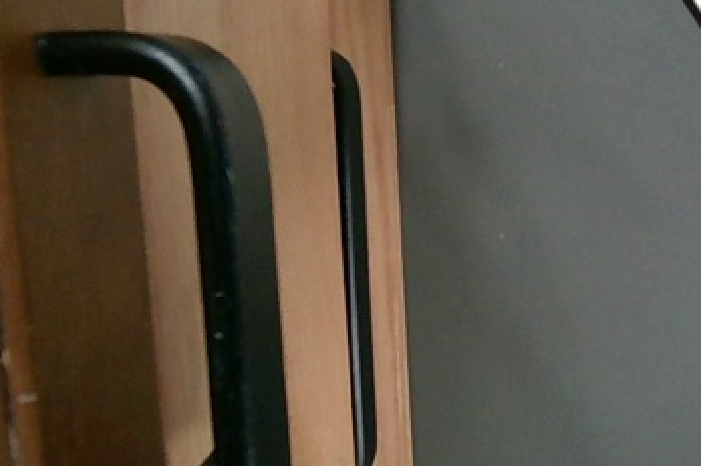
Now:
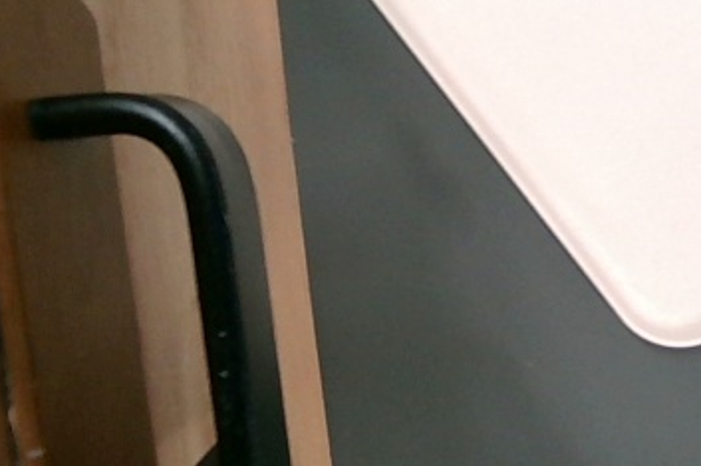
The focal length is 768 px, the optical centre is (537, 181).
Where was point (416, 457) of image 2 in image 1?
[633, 420]
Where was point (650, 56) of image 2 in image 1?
out of view
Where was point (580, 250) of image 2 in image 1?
out of view
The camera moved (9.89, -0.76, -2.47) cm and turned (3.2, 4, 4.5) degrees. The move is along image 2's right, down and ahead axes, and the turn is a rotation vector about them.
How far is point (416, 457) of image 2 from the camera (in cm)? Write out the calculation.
Same point in image 1: (633, 420)
Lens distortion: small
Corrected for the turn = (633, 420) rotated by (-3.2, -4, -4.5) degrees = (601, 460)
Disparity in x = 601 - 416 = 185 px
Pixels from centre = 601 - 537 = 64 px
Depth = (focal length * move right - pixels from centre * move ahead) / disparity = (768 * 9.89 - 64 * (-2.47)) / 185 = (7595.52 - (-158.08)) / 185 = 7753.6 / 185 = 41.9 cm
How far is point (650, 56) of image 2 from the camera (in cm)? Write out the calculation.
Same point in image 1: out of view, so can't triangulate
Estimated depth: about 37.8 cm
